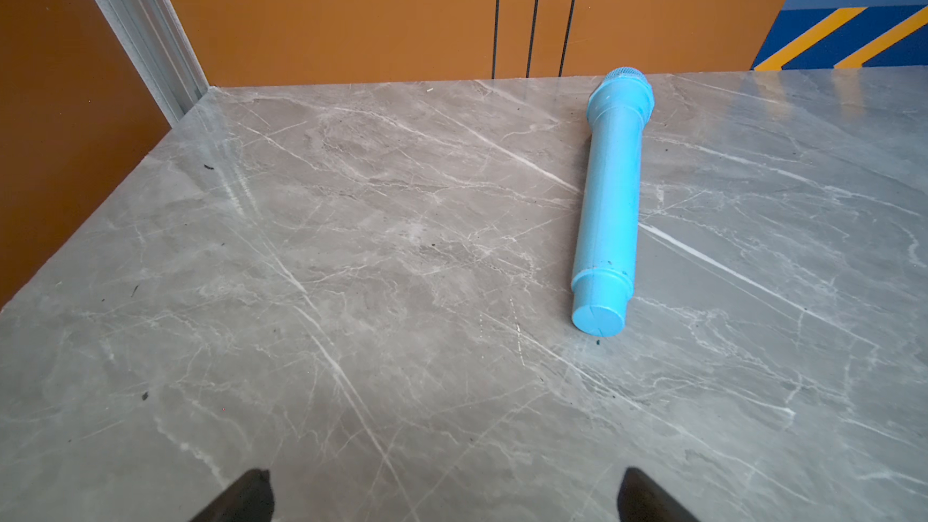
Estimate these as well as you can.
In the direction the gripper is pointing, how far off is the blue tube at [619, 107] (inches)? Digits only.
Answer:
9.0
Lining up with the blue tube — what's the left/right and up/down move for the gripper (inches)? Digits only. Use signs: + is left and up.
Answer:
[-5.2, 3.0]
